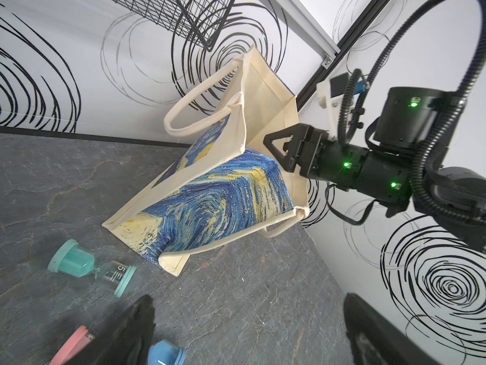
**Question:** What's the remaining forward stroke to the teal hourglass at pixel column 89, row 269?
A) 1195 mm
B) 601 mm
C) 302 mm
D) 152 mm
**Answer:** D)

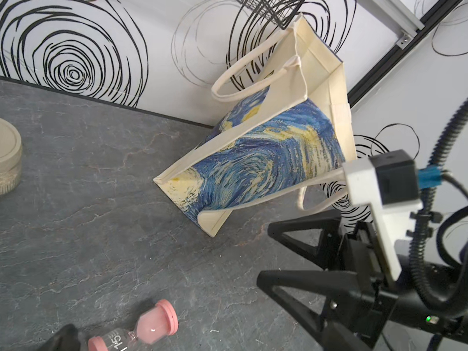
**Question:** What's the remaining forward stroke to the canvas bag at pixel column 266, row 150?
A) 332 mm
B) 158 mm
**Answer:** A)

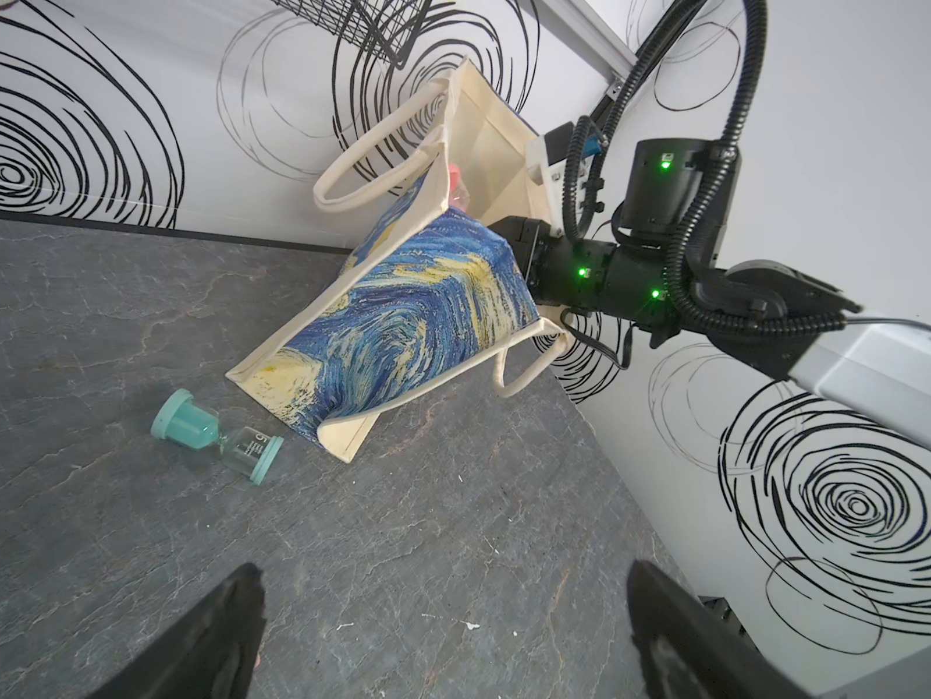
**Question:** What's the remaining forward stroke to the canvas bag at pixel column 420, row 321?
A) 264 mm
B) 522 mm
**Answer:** A)

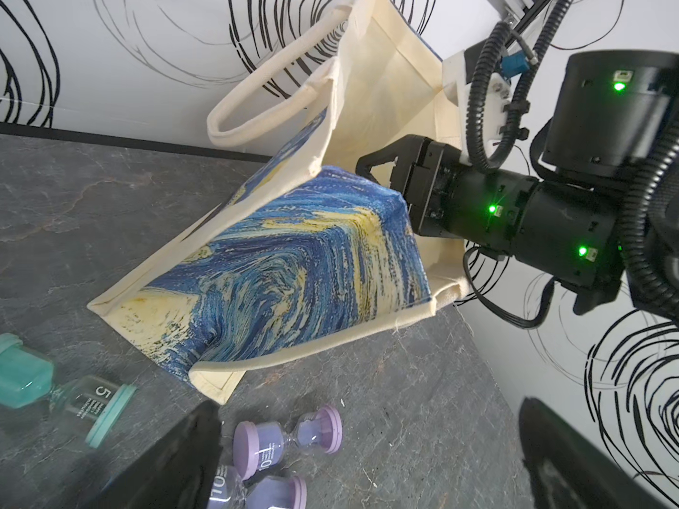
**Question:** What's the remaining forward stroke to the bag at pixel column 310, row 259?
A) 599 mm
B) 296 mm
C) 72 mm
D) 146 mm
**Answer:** D)

